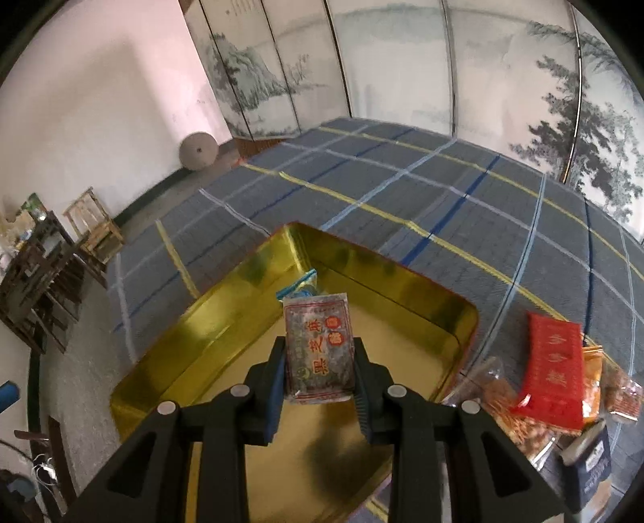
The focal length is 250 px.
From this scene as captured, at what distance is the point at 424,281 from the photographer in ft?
0.500

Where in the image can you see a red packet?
(554, 374)

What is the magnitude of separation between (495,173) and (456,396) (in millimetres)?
363

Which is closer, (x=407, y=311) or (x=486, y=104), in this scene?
(x=407, y=311)

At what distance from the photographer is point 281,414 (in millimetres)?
159

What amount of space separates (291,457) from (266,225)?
260 mm

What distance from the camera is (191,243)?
12.71 inches

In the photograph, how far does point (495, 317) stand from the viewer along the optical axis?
16.8 cm

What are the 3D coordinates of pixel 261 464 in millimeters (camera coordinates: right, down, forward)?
(-40, 132, 135)

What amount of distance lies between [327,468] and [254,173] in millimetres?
458

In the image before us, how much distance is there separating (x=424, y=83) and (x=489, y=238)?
0.879m

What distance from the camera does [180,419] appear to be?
64 millimetres

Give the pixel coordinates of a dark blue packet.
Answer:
(588, 463)

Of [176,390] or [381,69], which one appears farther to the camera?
[381,69]

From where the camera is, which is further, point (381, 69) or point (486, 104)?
point (381, 69)

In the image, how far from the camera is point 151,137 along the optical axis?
76.20 inches

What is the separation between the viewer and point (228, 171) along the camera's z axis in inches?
18.61

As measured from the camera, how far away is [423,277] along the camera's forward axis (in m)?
0.151

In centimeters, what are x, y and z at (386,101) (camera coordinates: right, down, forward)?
(30.0, -77.0, 84.4)

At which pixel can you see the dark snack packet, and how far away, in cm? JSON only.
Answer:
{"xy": [318, 348], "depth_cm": 10.7}
